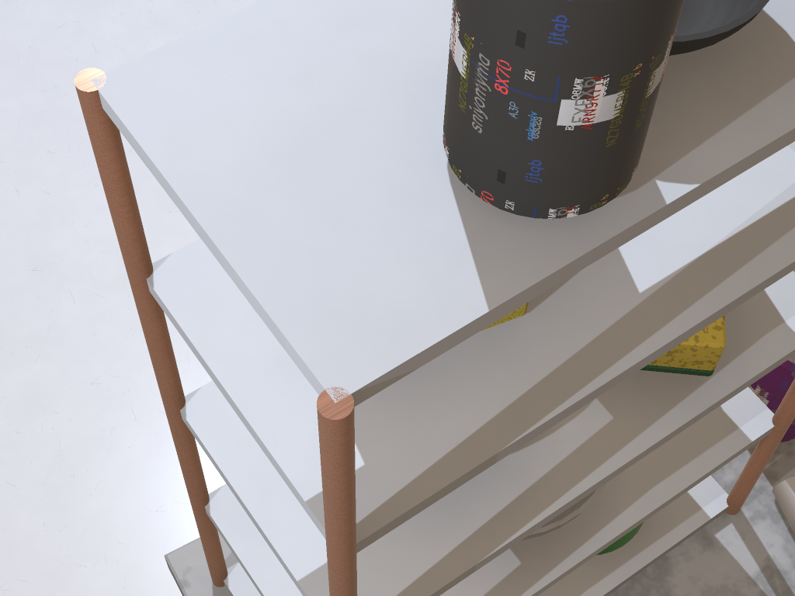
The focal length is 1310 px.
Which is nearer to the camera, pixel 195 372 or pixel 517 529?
pixel 517 529

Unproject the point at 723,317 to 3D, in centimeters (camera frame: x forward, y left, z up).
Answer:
(75.8, -18.9, -1.1)

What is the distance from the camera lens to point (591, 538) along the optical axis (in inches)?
34.15

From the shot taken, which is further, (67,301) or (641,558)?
(67,301)

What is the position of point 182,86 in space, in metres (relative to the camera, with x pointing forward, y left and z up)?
(0.528, 0.087, 0.085)

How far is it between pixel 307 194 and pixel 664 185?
138 millimetres

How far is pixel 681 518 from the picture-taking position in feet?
3.363

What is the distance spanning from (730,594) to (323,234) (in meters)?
0.639

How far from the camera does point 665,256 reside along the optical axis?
65.6 cm

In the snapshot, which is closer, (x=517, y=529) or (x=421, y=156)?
(x=421, y=156)

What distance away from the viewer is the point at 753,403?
0.925 metres

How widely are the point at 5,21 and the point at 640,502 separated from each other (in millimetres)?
1740

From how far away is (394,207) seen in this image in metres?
0.497

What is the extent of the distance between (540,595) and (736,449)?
0.634 ft

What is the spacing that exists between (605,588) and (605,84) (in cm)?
64.1

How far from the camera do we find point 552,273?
0.482 meters

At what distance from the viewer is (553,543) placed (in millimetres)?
865

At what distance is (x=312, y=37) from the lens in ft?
1.784

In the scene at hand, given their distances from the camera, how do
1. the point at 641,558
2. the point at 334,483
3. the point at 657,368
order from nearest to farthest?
the point at 334,483, the point at 657,368, the point at 641,558

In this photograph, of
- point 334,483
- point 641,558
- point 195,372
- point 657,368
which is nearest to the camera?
point 334,483

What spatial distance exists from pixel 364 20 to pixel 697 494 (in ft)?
2.007

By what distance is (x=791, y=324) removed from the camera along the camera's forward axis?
79.8cm

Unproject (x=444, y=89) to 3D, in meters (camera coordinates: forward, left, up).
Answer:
(0.530, -0.019, 0.085)
